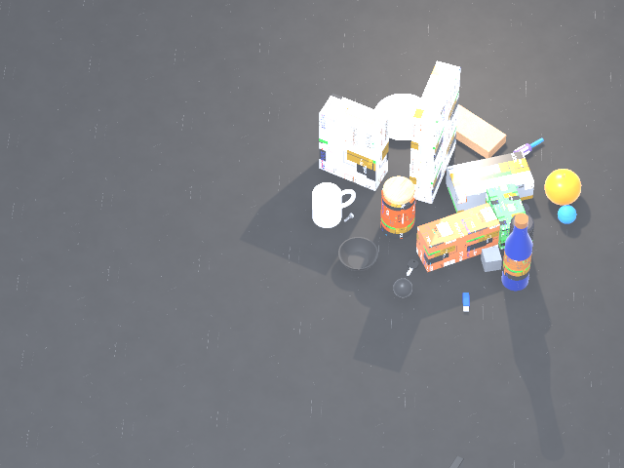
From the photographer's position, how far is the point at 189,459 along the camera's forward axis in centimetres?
518.5

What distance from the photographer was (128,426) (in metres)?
5.23

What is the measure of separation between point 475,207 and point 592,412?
54.2 centimetres

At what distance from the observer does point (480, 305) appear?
212.99 inches

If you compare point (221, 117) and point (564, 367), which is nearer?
point (564, 367)

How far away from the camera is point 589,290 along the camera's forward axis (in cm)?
543.2

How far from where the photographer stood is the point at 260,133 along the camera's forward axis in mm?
5696

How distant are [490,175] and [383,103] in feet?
1.14

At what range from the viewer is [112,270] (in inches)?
215.39

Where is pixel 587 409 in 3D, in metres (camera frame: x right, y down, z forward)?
(0.591, 0.375, 5.252)

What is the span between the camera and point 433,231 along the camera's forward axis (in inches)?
213.06

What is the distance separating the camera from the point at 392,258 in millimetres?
5485

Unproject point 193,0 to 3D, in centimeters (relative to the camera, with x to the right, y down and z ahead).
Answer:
(-28.7, -56.6, 593.5)

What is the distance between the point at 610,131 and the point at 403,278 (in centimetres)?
66.0

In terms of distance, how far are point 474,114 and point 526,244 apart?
1.602ft
